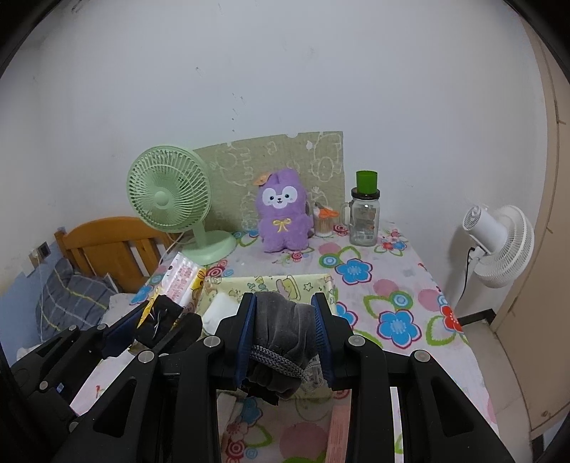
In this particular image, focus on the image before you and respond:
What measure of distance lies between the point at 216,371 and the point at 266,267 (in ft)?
1.49

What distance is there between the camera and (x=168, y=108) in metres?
0.51

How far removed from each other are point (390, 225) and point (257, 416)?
61.3cm

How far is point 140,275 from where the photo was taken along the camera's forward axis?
2.729ft

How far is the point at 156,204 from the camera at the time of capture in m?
0.42

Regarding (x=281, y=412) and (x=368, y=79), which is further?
(x=368, y=79)

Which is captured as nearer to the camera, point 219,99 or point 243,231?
point 219,99

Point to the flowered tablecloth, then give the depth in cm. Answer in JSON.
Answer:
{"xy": [399, 296], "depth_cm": 37.4}

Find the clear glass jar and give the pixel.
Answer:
(363, 221)

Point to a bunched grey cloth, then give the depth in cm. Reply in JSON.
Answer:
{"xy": [285, 321], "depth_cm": 10.8}

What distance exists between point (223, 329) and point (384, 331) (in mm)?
316

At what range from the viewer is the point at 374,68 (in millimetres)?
420

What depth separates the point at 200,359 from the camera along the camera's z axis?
0.07 metres

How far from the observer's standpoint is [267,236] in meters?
0.56

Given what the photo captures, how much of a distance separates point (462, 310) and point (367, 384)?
4.263 feet

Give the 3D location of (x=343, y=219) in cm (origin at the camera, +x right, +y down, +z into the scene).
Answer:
(18.5, -7.5, 65.2)

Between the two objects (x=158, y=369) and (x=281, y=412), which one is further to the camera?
(x=281, y=412)

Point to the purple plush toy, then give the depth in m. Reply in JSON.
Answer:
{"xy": [283, 212], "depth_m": 0.540}

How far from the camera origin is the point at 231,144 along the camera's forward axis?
573mm

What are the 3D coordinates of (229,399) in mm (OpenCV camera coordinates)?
(-71, 205, 231)

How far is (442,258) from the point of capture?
69.9 cm
